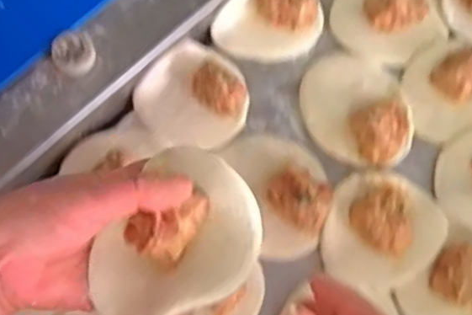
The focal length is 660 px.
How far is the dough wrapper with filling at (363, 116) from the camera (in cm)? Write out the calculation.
Edge pixels: (356, 57), (356, 166)
Physical size ≈ 8.4 cm
Apparent size = 166 - 57 = 109 px
Depth = focal length · physical size / apparent size = 660 · 8.4 / 109 = 50.9 cm
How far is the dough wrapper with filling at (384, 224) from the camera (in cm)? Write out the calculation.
Edge pixels: (322, 230), (448, 230)
Physical size ≈ 9.1 cm
Apparent size = 448 - 322 = 126 px
Depth = focal length · physical size / apparent size = 660 · 9.1 / 126 = 47.7 cm
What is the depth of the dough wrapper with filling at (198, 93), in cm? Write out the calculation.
Edge pixels: (156, 61), (238, 133)
Physical size ≈ 8.4 cm
Apparent size = √((238 - 156)² + (133 - 61)²) = 109 px
Depth = focal length · physical size / apparent size = 660 · 8.4 / 109 = 50.9 cm
